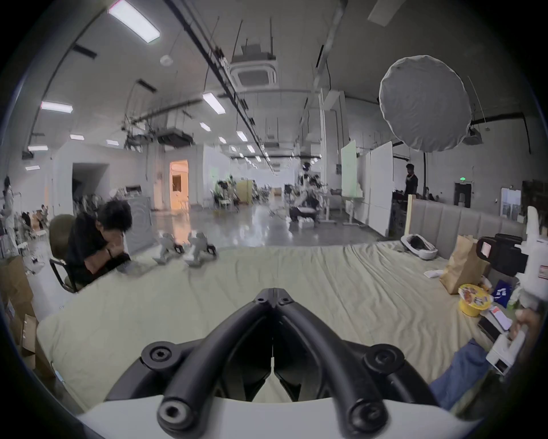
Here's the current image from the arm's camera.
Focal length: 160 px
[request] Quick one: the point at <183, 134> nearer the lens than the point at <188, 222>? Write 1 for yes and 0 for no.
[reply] 0
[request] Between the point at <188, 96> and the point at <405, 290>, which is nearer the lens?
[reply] the point at <405, 290>
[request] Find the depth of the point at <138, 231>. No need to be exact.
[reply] 1.8 metres
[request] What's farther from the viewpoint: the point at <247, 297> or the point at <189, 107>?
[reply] the point at <189, 107>
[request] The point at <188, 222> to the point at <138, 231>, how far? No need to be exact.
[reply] 2.4 metres
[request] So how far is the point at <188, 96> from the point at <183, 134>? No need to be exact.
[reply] 1.8 metres
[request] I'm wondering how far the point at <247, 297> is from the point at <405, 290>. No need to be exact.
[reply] 0.6 metres
